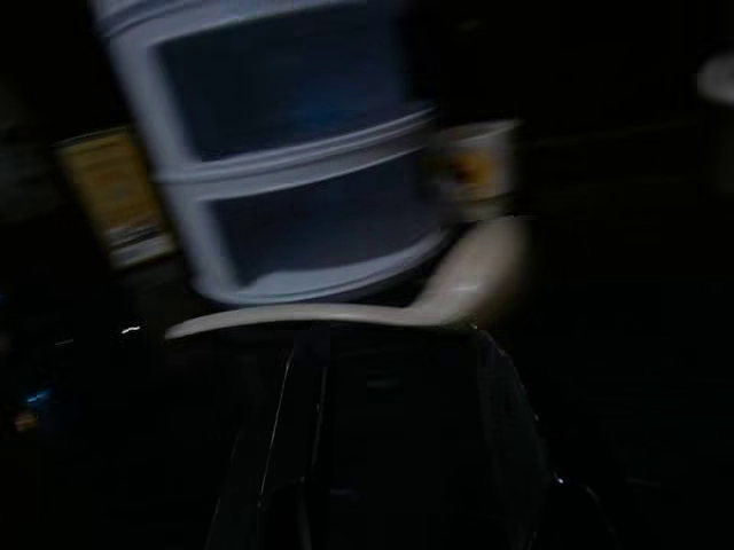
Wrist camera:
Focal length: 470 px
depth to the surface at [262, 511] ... 0.062 m
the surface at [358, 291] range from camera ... 0.373 m
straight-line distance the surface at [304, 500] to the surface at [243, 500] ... 0.009 m
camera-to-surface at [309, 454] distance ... 0.068 m
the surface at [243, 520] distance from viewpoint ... 0.062 m
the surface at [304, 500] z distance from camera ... 0.062 m
